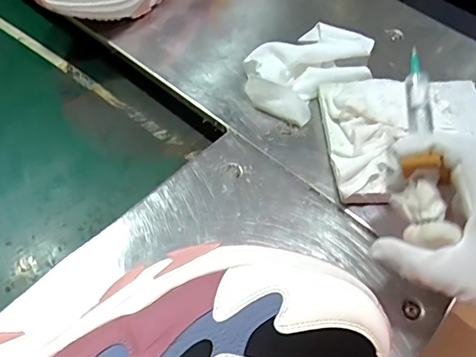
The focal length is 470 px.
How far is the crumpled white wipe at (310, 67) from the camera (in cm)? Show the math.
Endpoints: (258, 109), (362, 34)
Physical size: about 12.7 cm
Size in the image = sqrt((362 - 258)^2 + (109 - 34)^2) = 128 px
Distance = focal length * physical size / size in the image = 470 * 12.7 / 128 = 46.6 cm
